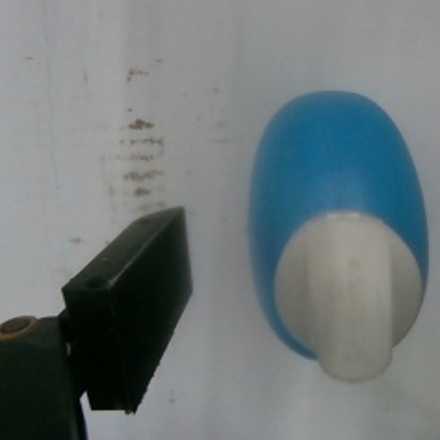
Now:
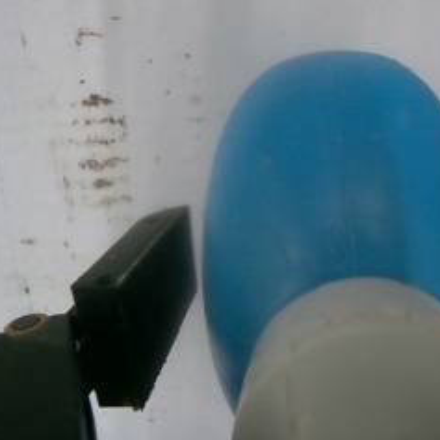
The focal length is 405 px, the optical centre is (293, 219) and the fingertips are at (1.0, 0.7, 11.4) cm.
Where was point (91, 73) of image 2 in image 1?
[138, 103]
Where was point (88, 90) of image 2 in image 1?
[134, 116]
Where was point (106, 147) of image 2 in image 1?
[146, 162]
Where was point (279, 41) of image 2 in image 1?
[289, 82]
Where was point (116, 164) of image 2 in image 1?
[153, 176]
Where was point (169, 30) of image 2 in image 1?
[202, 71]
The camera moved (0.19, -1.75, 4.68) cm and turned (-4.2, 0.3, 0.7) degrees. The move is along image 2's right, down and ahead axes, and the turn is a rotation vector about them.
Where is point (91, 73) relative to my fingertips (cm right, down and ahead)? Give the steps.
Same point in image 1: (138, 103)
Lens distortion: small
Without the rotation = (138, 103) rotated by (4.2, -0.3, -0.7) degrees = (130, 72)
Parallax in x = 130 - 91 = 39 px
Pixels from centre = 130 - 293 = -163 px
Depth = (focal length * move right - pixels from centre * move ahead) / parallax = (405 * 0.19 - (-163) * 4.68) / 39 = (76.95 - (-762.84)) / 39 = 839.79 / 39 = 21.5 cm
Right of the camera = (x - centre x) * depth / focal length = (91 - 293) * 21.5 / 405 = -10.7 cm
Down from the camera = (y - centre y) * depth / focal length = (73 - 219) * 21.5 / 405 = -7.8 cm
Offset = (right, down, depth) - fingertips = (-10.7, -7.8, 21.5) - (1.0, 0.7, 11.4) = (-11.7, -8.5, 10.1) cm
Would closing now pinch that exact spot? no
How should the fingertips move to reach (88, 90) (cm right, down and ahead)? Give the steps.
Same point in image 1: (134, 116)
Lens distortion: small
Without the rotation = (134, 116) rotated by (4.2, -0.3, -0.7) degrees = (127, 86)
Parallax in x = 127 - 88 = 39 px
Pixels from centre = 127 - 293 = -166 px
Depth = (focal length * move right - pixels from centre * move ahead) / parallax = (405 * 0.19 - (-166) * 4.68) / 39 = (76.95 - (-776.88)) / 39 = 853.83 / 39 = 21.9 cm
Right of the camera: about -11.2 cm
Down from the camera: about -7.1 cm
Offset = (right, down, depth) - fingertips = (-11.2, -7.1, 21.9) - (1.0, 0.7, 11.4) = (-12.2, -7.8, 10.5) cm
Would closing now pinch that exact spot? no
